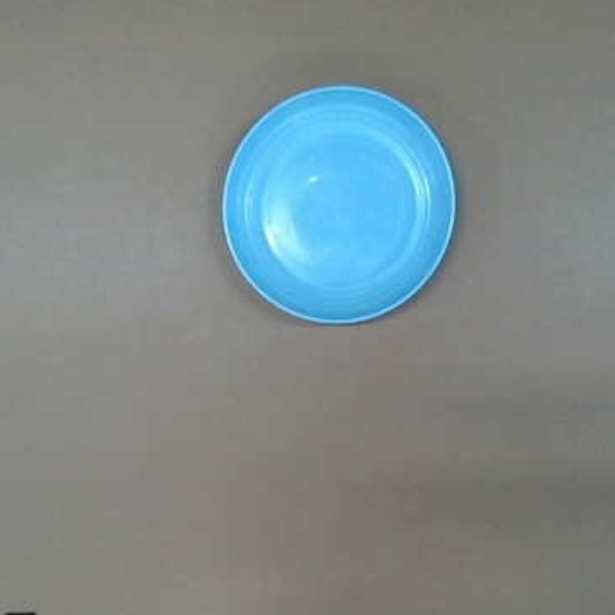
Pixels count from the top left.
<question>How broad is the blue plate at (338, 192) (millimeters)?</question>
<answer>199</answer>
